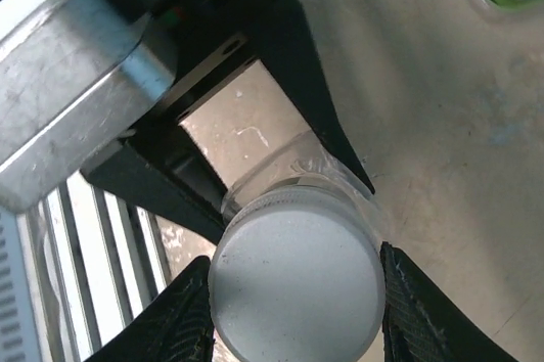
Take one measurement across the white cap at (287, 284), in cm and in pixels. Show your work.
Actual size ≈ 3.5 cm
Edge pixels: (210, 284), (383, 284)
Apparent size = 383 − 210 = 173 px
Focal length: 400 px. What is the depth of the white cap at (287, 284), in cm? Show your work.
Depth = focal length × actual size / apparent size = 400 × 3.5 / 173 = 8.1 cm
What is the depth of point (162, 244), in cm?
30.0
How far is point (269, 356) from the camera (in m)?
0.081
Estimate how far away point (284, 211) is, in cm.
8.1
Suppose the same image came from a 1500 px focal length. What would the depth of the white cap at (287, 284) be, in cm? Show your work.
Depth = focal length × actual size / apparent size = 1500 × 3.5 / 173 = 30.3 cm
